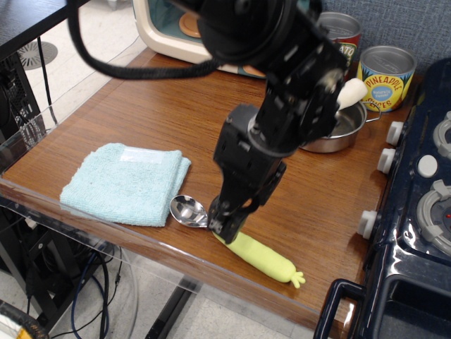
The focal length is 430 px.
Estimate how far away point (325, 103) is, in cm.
26.4
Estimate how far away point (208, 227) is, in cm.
36.1
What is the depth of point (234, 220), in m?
0.326
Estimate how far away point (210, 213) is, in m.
0.339
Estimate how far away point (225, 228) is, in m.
0.339
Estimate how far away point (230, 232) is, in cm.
33.8
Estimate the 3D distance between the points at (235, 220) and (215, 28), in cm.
17.1
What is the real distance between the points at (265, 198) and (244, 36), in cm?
23.0
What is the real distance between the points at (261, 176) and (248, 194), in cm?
1.8
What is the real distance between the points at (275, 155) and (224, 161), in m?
0.052
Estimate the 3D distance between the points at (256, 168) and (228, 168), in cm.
2.7
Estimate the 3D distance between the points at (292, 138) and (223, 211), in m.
0.072
